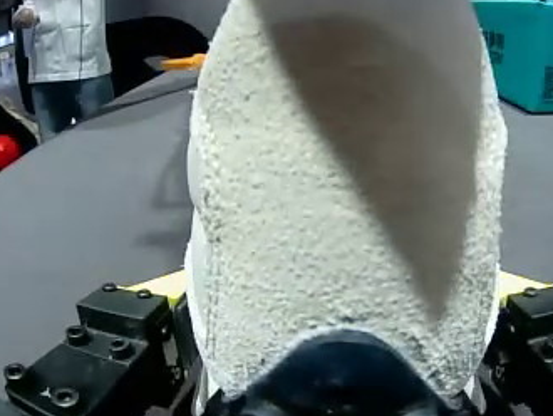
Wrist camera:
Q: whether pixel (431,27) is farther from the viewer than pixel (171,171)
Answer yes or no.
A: No
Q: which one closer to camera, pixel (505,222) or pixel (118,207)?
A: Pixel (505,222)
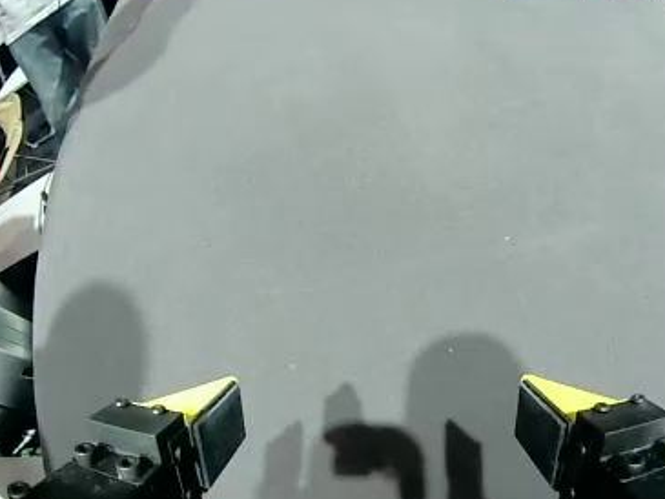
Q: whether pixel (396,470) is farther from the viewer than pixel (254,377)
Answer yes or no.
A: No
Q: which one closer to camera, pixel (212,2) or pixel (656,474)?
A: Pixel (656,474)
